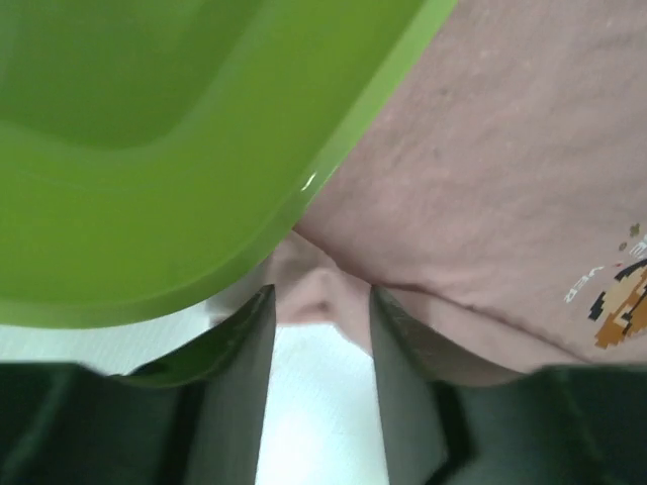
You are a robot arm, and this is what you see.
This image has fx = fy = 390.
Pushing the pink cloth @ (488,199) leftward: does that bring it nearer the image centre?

Yes

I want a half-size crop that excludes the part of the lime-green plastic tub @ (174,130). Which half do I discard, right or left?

Left

